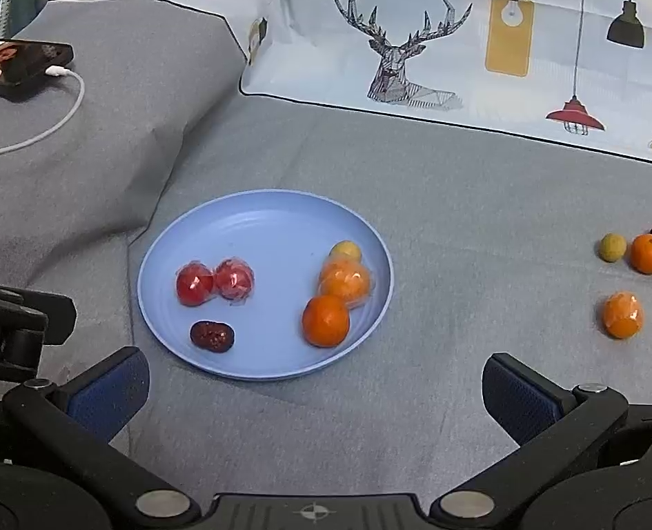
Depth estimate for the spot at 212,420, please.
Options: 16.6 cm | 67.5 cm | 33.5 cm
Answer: 33.5 cm
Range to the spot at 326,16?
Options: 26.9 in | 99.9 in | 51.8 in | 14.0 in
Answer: 26.9 in
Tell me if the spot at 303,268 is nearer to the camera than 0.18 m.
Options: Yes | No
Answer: No
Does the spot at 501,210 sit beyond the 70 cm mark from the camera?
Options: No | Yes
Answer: No
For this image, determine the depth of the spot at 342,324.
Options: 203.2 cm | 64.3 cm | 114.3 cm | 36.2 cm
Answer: 36.2 cm
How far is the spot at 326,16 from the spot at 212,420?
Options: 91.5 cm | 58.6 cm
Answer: 58.6 cm
